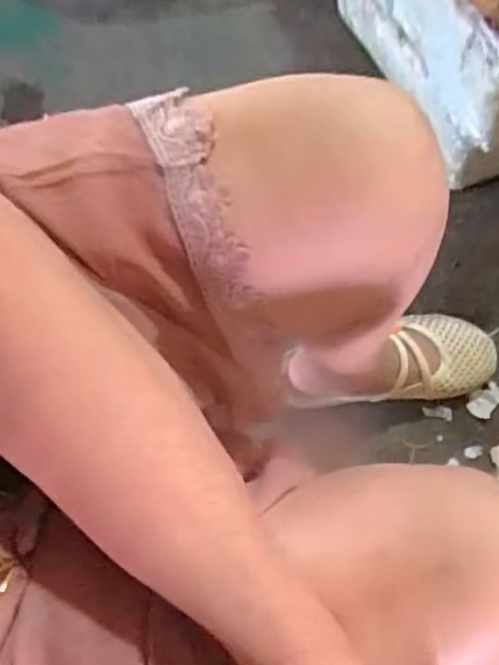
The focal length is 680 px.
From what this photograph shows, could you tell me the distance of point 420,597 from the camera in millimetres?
282

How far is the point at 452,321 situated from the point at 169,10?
578 millimetres

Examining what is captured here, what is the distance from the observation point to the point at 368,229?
13.95 inches

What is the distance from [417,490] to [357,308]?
0.389 feet

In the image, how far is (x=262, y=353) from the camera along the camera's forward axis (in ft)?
1.361

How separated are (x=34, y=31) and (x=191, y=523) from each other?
96.7 cm

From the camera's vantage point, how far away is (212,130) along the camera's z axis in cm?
34.3

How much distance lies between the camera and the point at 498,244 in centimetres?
84.1

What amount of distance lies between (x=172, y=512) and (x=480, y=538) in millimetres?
139

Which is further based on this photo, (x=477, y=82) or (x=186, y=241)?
(x=477, y=82)

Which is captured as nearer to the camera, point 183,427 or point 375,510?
point 183,427

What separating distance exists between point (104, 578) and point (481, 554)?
17.1 cm

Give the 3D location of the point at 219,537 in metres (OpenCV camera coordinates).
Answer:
(-0.011, 0.081, 0.258)

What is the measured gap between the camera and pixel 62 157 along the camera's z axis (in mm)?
355

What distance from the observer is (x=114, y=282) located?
1.147 ft

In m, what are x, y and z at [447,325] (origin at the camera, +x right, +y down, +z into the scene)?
(0.231, -0.005, 0.772)

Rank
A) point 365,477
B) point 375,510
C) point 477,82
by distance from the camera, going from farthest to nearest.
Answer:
point 477,82 → point 365,477 → point 375,510

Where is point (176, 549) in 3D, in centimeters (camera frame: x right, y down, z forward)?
(-2.8, 8.4, 25.5)

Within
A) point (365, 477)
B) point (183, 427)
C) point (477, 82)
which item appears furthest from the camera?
point (477, 82)

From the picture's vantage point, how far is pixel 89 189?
344 millimetres

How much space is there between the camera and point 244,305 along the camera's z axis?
369 millimetres

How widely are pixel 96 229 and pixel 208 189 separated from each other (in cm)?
5.5
